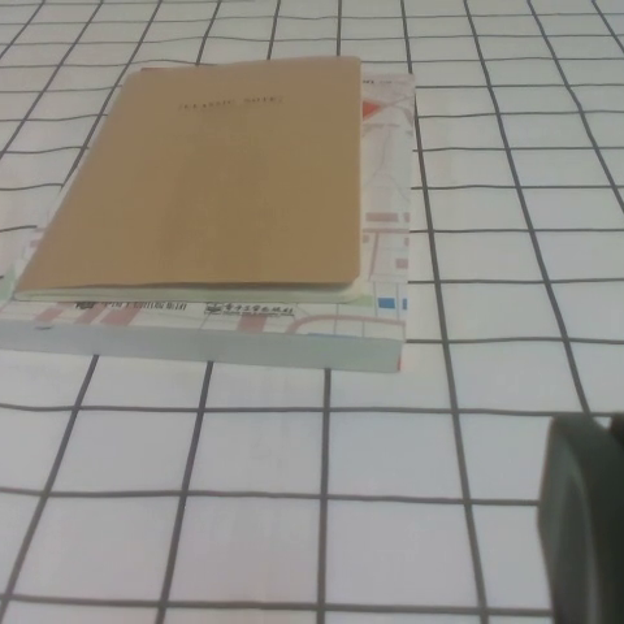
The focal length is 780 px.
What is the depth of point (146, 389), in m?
0.31
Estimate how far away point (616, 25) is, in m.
0.57
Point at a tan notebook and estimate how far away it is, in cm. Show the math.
Location: (216, 181)
Edge pixels: (75, 179), (359, 177)
Size in the image = sqrt((359 - 75)^2 + (179 - 177)^2) = 284 px
Real size: about 14.1 cm
Depth = focal length * real size / size in the image = 780 * 14.1 / 284 = 38.7 cm
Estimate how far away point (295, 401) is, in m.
0.30
